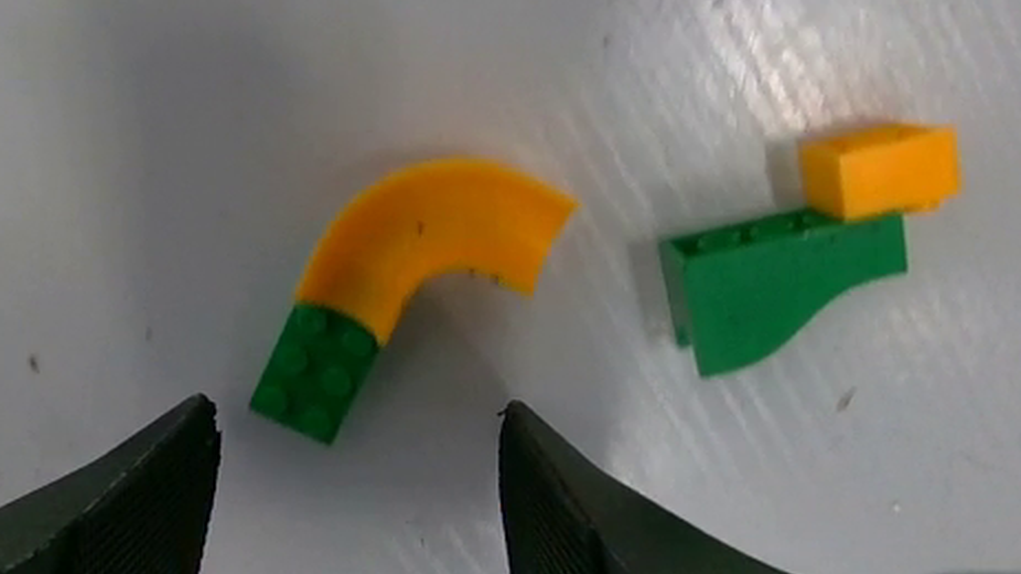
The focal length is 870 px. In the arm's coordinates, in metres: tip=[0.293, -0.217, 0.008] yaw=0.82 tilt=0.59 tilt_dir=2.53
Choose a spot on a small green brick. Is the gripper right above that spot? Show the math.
Small green brick: pixel (316, 369)
Going straight down, the gripper lands at: (354, 417)
Offset right in the image ≈ -0.005 m
Offset up in the image ≈ 0.010 m
Image right, in the arm's axes = (cos(yaw), sin(yaw)) = (cos(0.82), sin(0.82)) = (0.682, 0.731)
Image up, in the arm's axes = (-sin(yaw), cos(yaw)) = (-0.731, 0.682)
Move = offset right * image right + offset up * image up = -0.005 * (0.682, 0.731) + 0.010 * (-0.731, 0.682) = (-0.011, 0.003) m
Goal = tip + move = (0.293, -0.217) + (-0.011, 0.003) = (0.282, -0.214) m
Distance to move = sqrt((-0.011)^2 + 0.003^2) = 0.011 m
Lined up (within 0.02 m)? 0.011 < 0.02, so yes
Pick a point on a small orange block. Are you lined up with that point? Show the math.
Small orange block: pixel (878, 168)
Going straight down, the gripper lands at: (354, 417)
Offset right in the image ≈ 0.077 m
Offset up in the image ≈ 0.045 m
Image right, in the arm's axes = (cos(yaw), sin(yaw)) = (cos(0.82), sin(0.82)) = (0.682, 0.731)
Image up, in the arm's axes = (-sin(yaw), cos(yaw)) = (-0.731, 0.682)
Move = offset right * image right + offset up * image up = 0.077 * (0.682, 0.731) + 0.045 * (-0.731, 0.682) = (0.020, 0.087) m
Goal = tip + move = (0.293, -0.217) + (0.020, 0.087) = (0.313, -0.130) m
Distance to move = sqrt(0.020^2 + 0.087^2) = 0.089 m
Lined up (within 0.02 m)? 0.089 >= 0.02, so no
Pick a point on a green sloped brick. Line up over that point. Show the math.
Green sloped brick: pixel (768, 283)
Going straight down, the gripper lands at: (354, 417)
Offset right in the image ≈ 0.063 m
Offset up in the image ≈ 0.029 m
Image right, in the arm's axes = (cos(yaw), sin(yaw)) = (cos(0.82), sin(0.82)) = (0.682, 0.731)
Image up, in the arm's axes = (-sin(yaw), cos(yaw)) = (-0.731, 0.682)
Move = offset right * image right + offset up * image up = 0.063 * (0.682, 0.731) + 0.029 * (-0.731, 0.682) = (0.022, 0.066) m
Goal = tip + move = (0.293, -0.217) + (0.022, 0.066) = (0.315, -0.151) m
Distance to move = sqrt(0.022^2 + 0.066^2) = 0.070 m
Lined up before the move (within 0.02 m)? 0.070 >= 0.02, so no
